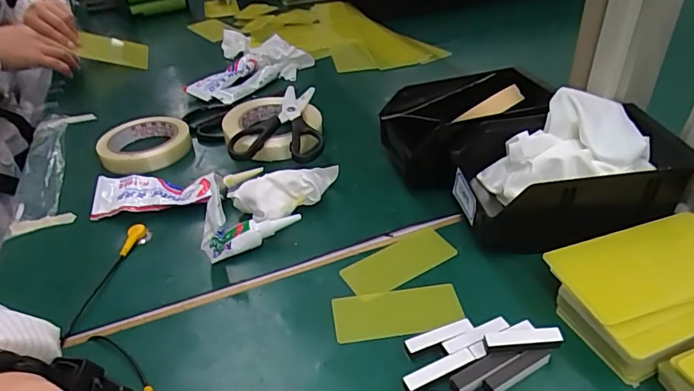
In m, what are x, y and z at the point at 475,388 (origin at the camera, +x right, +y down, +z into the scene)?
(0.083, 0.124, 0.308)

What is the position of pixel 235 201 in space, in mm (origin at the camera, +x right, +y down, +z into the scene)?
(-112, 6, 482)

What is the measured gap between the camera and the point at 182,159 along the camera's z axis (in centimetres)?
61.8

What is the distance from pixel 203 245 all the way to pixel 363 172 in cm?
21.3

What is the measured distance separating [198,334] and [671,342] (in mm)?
327

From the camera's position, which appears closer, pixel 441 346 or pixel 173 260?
pixel 441 346

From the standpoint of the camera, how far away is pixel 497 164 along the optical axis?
450 millimetres

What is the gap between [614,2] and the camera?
1.355 feet

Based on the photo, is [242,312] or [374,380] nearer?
[374,380]

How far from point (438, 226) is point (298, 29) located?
82.7 centimetres

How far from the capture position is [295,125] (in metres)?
0.609

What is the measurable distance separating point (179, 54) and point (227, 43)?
0.121 metres

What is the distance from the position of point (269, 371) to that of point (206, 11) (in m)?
1.154

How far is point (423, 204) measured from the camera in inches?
18.72

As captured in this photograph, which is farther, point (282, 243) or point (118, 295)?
point (282, 243)

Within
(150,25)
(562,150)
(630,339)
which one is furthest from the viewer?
(150,25)

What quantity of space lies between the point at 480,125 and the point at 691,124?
175mm

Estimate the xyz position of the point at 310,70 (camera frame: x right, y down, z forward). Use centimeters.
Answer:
(-6.5, -22.3, 85.2)

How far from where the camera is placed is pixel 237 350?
0.353 meters

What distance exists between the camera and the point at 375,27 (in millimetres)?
1066

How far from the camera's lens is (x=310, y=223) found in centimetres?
47.1

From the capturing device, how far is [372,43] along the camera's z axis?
3.552 ft

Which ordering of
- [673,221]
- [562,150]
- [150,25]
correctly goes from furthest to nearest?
[150,25] → [562,150] → [673,221]
